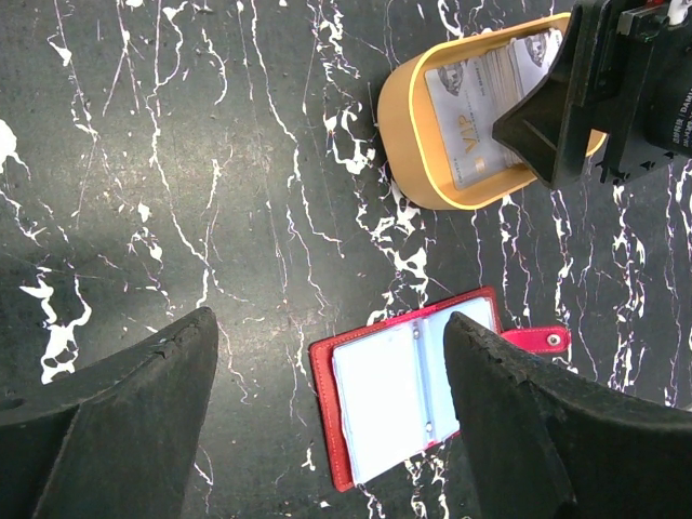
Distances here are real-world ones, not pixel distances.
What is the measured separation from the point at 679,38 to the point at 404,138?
14.0 centimetres

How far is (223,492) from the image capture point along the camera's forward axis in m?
0.273

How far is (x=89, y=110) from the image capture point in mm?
229

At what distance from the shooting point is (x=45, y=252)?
0.223m

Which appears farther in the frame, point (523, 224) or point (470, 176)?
point (523, 224)

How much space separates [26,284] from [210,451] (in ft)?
0.438

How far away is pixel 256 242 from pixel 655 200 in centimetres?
41.9

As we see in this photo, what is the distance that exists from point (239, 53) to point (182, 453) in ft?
0.732

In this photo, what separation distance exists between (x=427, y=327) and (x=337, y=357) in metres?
0.073

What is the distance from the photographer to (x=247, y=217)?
271 millimetres

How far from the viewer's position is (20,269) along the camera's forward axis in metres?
0.218

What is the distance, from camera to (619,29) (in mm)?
217

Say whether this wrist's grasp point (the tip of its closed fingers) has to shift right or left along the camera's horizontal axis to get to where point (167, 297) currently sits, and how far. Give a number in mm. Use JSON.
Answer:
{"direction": "left", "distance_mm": 92}

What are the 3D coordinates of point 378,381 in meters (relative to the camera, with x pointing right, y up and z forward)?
(0.022, -0.081, 0.310)

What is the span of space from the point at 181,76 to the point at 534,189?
282mm

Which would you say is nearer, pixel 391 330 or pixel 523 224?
pixel 391 330

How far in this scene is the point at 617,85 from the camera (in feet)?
0.777

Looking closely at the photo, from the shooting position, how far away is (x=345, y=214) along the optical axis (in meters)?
0.302

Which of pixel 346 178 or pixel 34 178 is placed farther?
pixel 346 178

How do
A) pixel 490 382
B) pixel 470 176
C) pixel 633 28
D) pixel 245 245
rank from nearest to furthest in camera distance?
pixel 490 382, pixel 633 28, pixel 245 245, pixel 470 176

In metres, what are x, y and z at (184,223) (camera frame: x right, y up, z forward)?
(-0.088, 0.020, 0.254)

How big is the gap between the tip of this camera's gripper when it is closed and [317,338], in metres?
0.152

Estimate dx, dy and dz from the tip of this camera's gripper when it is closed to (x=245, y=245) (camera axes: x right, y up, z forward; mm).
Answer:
(-53, 27, 122)

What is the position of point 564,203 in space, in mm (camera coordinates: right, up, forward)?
(189, 48, 407)

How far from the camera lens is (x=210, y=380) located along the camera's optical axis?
0.142m

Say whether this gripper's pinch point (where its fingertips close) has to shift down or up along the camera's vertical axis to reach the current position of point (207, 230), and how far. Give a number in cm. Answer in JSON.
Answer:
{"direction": "up", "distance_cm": 3.5}

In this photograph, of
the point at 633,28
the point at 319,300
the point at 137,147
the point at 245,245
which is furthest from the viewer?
the point at 319,300
